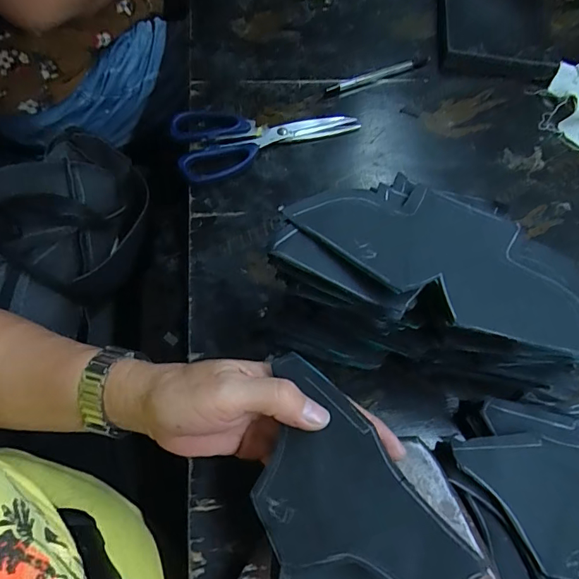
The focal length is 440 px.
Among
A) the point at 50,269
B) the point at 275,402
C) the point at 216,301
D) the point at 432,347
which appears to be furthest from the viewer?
the point at 50,269

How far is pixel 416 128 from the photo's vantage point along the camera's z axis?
1.518ft

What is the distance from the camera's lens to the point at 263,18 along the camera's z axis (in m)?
0.526

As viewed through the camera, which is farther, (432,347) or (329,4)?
(329,4)

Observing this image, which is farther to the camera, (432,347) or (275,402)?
(432,347)

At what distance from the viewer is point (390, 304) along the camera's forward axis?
0.251m

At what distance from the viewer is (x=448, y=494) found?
0.284 m

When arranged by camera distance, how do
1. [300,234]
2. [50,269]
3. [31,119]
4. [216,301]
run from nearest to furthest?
1. [300,234]
2. [216,301]
3. [50,269]
4. [31,119]

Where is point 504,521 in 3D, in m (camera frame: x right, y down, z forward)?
(0.137, 0.147, 0.279)

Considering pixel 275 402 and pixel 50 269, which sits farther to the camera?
pixel 50 269

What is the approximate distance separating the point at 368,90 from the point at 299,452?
401mm

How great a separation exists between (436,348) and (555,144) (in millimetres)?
307

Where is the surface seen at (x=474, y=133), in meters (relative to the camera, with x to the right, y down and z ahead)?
(0.195, -0.164, 0.461)

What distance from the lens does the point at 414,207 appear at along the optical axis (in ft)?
0.927

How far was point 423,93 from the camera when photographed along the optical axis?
481mm

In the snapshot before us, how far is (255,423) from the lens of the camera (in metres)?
0.277

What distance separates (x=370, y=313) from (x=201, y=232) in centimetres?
18.4

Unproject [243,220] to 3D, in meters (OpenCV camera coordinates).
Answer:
(-0.043, -0.063, 0.402)

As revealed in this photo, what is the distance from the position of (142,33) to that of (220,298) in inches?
17.42

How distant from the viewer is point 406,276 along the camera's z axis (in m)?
0.247

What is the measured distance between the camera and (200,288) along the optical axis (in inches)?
14.37

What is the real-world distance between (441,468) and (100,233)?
0.388 m

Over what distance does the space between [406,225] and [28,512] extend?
0.827 ft
